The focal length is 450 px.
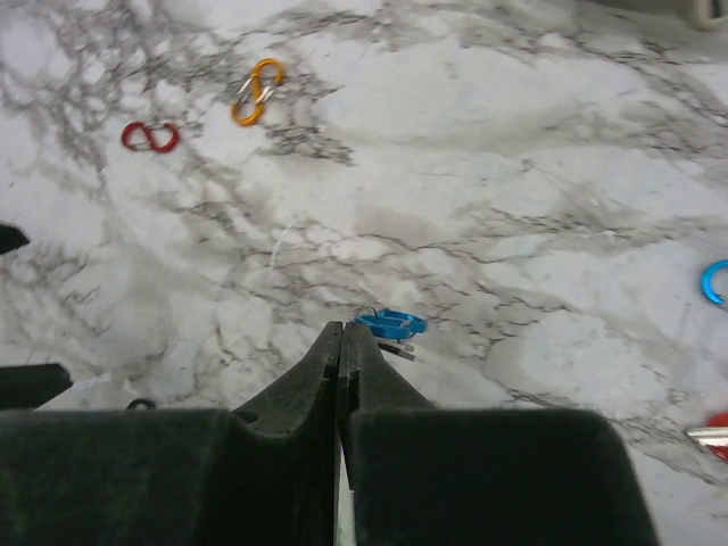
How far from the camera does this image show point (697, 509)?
0.196 meters

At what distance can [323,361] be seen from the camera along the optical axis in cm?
10.5

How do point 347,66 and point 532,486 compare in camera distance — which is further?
point 347,66

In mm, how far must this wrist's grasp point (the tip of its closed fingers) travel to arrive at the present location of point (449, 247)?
121

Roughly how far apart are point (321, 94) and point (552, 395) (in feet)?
0.758

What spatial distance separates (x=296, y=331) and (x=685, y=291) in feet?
0.675

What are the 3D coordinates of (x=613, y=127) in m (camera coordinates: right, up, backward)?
(0.133, 0.079, -0.239)

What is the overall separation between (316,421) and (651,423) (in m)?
0.201

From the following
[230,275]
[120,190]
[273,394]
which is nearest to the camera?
[273,394]

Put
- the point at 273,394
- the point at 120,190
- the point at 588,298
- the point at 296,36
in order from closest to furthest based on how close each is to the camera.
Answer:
the point at 273,394 → the point at 588,298 → the point at 296,36 → the point at 120,190

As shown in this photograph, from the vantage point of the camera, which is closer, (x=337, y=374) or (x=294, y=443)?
(x=294, y=443)

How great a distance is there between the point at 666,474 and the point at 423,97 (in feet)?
0.778

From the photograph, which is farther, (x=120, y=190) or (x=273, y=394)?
(x=120, y=190)

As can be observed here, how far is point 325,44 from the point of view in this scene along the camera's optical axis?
1.004 ft

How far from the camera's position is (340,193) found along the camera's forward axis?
0.918 ft

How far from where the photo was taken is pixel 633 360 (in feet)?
0.706

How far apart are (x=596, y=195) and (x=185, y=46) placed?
315 mm

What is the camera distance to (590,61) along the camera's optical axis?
25.0cm

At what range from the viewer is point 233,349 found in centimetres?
28.0

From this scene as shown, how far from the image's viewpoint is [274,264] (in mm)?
284

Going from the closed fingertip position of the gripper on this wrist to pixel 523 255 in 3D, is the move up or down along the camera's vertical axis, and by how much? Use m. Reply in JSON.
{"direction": "up", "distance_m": 0.029}

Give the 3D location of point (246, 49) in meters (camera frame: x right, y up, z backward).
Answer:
(-0.088, 0.166, -0.326)

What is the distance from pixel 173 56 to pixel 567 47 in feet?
0.934

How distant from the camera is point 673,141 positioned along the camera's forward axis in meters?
0.229

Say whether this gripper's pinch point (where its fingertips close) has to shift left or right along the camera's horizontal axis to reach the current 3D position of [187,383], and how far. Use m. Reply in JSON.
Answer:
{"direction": "left", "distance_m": 0.108}

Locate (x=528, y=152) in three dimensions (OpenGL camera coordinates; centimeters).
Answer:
(9.1, 6.8, -25.0)

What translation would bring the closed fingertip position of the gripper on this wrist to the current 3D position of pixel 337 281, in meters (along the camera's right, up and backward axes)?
(-0.010, 0.014, -0.119)
